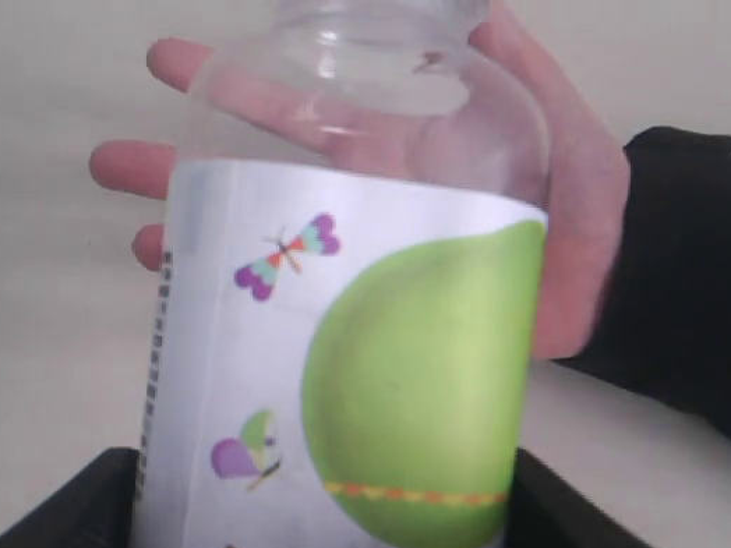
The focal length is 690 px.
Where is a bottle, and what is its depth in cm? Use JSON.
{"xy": [356, 222], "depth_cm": 8.5}
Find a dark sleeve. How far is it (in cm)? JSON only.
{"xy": [674, 340], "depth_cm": 20.6}
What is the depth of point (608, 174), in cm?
19.8
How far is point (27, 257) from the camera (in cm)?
29.6
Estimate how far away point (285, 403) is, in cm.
8.5
